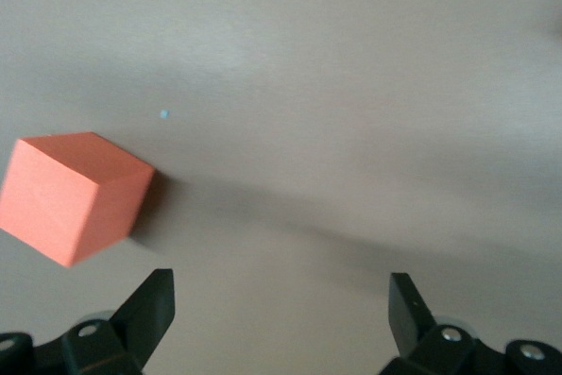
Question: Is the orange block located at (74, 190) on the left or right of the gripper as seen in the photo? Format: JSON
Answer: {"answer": "left"}

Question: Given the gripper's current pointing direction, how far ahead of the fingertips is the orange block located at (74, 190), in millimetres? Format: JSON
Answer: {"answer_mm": 61}

